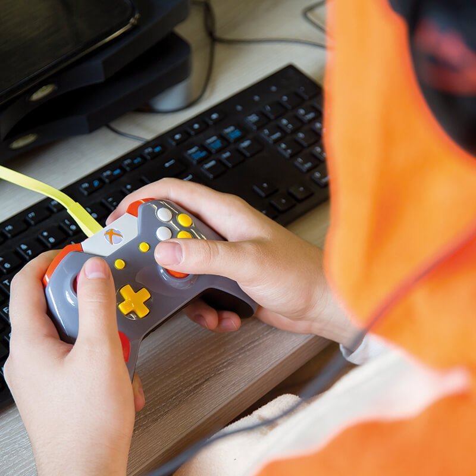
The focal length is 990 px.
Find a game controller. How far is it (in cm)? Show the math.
Location: (140, 275)
Edge pixels: (45, 287), (234, 282)
Apparent size = √((234 − 45)² + (287 − 282)²) = 189 px
True size ≈ 14.2 cm
Depth = focal length × true size ÷ apparent size = 990 × 14.2 ÷ 189 = 74.4 cm
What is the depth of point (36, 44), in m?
0.851
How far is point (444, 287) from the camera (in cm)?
52.6
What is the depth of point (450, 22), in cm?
47.7
